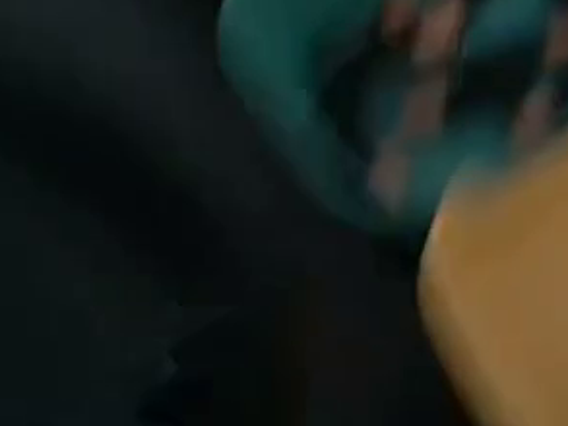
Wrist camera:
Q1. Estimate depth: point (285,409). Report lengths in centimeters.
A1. 9.0 centimetres

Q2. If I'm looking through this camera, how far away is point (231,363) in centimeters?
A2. 7.6 centimetres

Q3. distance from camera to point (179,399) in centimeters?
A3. 6.8 centimetres

